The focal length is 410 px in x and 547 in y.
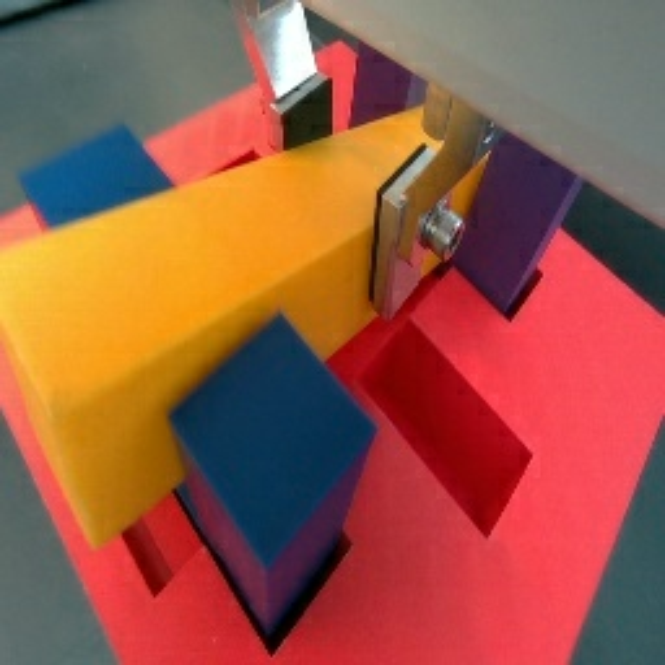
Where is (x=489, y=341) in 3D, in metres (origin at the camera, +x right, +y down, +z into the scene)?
(0.070, 0.003, 0.171)

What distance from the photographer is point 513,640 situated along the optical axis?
0.122 m

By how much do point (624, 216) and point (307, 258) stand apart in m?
0.241

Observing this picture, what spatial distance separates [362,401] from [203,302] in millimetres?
81

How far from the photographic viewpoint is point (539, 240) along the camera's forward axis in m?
0.153

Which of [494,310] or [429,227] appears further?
[494,310]

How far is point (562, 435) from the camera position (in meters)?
0.156

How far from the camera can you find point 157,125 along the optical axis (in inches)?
11.19

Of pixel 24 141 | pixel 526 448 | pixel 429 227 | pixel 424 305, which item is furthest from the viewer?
pixel 24 141

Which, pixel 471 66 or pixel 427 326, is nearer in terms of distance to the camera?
pixel 471 66

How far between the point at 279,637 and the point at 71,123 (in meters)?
0.279

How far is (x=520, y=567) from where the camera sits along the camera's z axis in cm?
13.2

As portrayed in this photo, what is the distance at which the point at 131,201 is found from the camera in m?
0.104

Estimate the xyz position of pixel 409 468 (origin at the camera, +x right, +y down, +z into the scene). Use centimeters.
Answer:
(2.9, 3.6, 14.2)

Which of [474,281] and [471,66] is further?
[474,281]

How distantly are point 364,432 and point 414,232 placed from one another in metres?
0.046

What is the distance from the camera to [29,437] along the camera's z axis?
0.129m

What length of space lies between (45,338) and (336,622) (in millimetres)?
95

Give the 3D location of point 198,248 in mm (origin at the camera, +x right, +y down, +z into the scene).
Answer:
(-29, -15, 94)

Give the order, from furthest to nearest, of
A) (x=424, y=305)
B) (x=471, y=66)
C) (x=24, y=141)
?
1. (x=24, y=141)
2. (x=424, y=305)
3. (x=471, y=66)

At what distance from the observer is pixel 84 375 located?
6.9 cm

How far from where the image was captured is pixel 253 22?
0.114 m

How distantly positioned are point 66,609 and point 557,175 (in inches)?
8.63
